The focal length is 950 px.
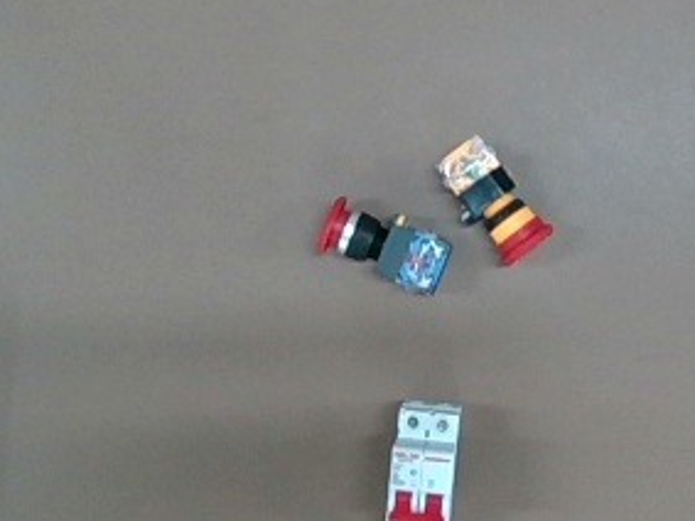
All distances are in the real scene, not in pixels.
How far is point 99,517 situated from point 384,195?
0.905 feet

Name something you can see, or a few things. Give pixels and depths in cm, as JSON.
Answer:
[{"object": "breaker", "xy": [421, 473], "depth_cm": 54.5}]

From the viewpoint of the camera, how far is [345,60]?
23.76 inches

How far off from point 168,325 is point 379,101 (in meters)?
0.196

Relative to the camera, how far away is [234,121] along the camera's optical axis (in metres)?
0.618

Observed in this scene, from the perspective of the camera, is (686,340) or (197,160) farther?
(197,160)

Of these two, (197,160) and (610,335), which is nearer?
(610,335)

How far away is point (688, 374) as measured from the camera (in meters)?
0.578

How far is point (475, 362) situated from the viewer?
60.0 centimetres

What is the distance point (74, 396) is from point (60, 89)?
0.196 m

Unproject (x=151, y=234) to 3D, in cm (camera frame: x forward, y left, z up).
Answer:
(63.1, 12.2, 1.7)

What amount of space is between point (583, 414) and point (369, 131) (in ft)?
0.734

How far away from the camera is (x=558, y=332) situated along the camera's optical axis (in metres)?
0.591

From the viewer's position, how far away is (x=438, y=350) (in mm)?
604

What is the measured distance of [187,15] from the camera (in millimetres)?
619

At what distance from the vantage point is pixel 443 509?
21.35 inches

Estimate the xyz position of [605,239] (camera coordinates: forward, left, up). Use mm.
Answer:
(582, -162, 13)
